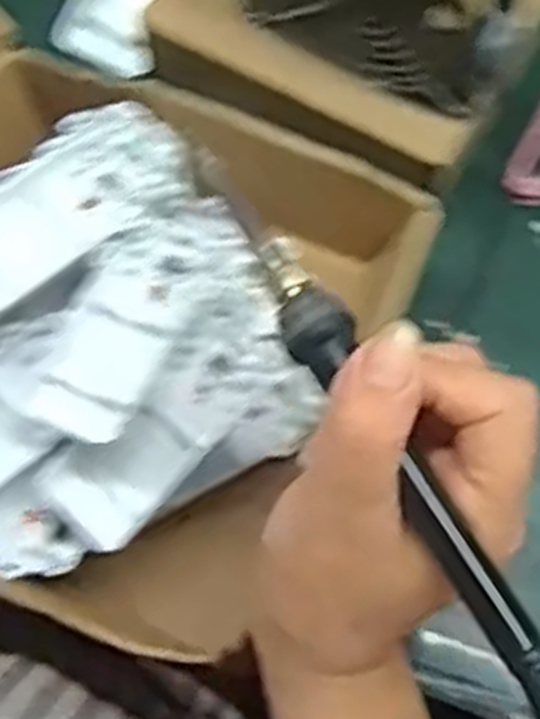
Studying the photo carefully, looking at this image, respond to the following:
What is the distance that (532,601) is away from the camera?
482 mm

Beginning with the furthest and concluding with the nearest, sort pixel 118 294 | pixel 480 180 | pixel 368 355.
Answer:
pixel 480 180
pixel 118 294
pixel 368 355

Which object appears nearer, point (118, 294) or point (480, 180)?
point (118, 294)

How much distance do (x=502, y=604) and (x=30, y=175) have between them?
26.2 cm

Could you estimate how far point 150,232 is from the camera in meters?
0.458

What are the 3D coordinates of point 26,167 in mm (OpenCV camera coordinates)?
(-101, -80, 464)

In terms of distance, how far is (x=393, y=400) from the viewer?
304mm

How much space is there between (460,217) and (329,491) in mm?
256

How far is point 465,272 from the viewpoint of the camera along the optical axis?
0.530 metres

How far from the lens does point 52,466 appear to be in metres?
0.443

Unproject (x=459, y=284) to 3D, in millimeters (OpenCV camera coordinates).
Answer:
(89, -36, 528)

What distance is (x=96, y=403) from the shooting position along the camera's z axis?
42.8 cm

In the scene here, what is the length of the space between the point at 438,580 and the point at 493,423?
0.049 metres

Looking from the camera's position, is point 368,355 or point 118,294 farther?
point 118,294

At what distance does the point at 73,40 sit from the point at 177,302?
0.614ft

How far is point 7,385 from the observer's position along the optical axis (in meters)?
0.445

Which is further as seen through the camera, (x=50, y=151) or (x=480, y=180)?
(x=480, y=180)

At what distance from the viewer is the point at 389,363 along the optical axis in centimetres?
30.7

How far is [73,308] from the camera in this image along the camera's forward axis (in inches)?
17.53

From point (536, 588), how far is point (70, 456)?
203mm

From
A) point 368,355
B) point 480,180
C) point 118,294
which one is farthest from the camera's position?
point 480,180

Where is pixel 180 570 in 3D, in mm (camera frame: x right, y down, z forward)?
(-37, 87, 473)

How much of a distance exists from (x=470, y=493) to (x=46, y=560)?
0.190 meters
